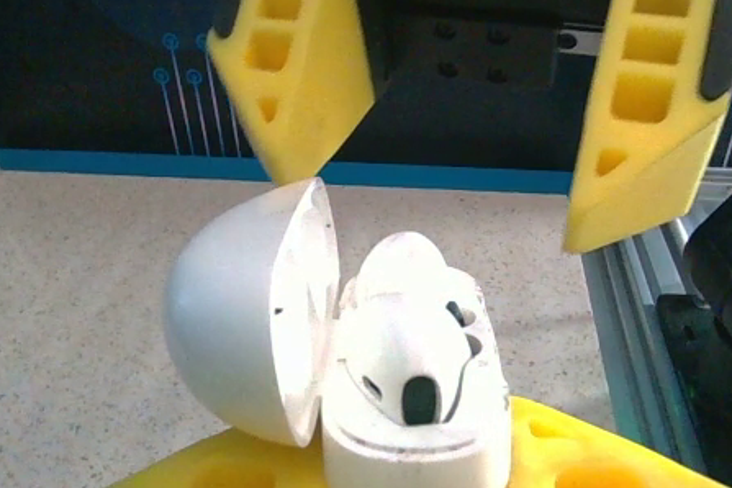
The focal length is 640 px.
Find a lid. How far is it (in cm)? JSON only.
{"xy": [251, 293], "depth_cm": 6.1}
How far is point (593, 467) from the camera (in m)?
0.068
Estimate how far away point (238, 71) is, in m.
0.142
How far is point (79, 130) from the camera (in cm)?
73.5
